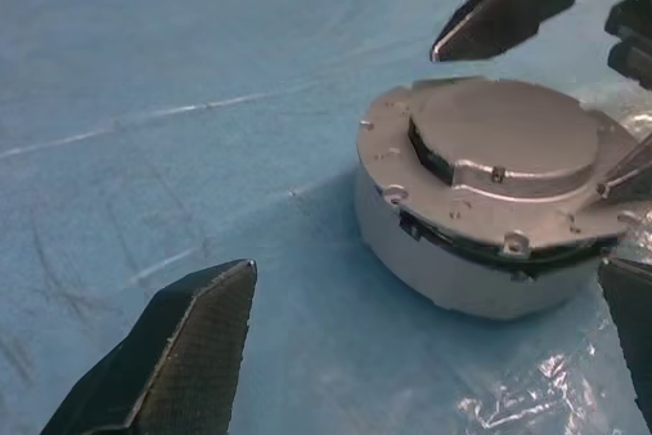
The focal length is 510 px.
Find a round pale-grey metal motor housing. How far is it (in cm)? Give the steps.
Pixel: (480, 169)
Edges: (356, 191), (648, 205)
Span in the image = √((648 - 356)² + (205 - 191)²) = 292 px
Actual span ≈ 8.5 cm
Depth = focal length · actual span / span in the image = 510 · 8.5 / 292 = 14.8 cm
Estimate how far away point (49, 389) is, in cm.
12.8
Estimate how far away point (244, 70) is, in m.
0.235
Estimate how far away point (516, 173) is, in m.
0.140
